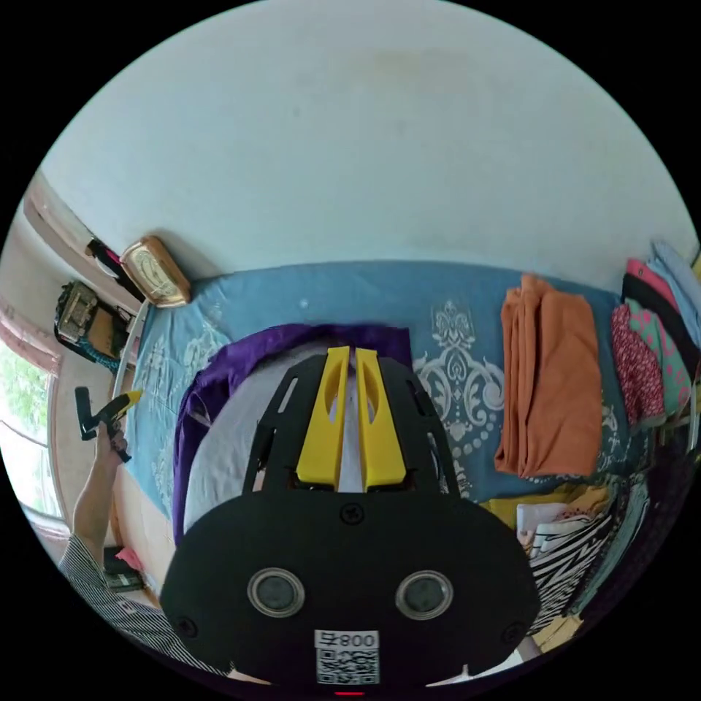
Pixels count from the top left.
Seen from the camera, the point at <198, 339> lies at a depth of 0.632 meters.
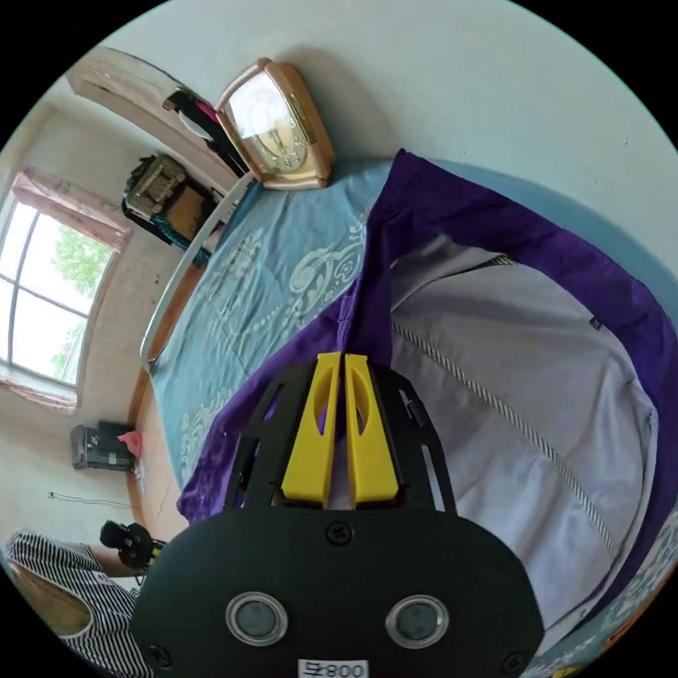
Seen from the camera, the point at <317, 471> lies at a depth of 0.061 meters.
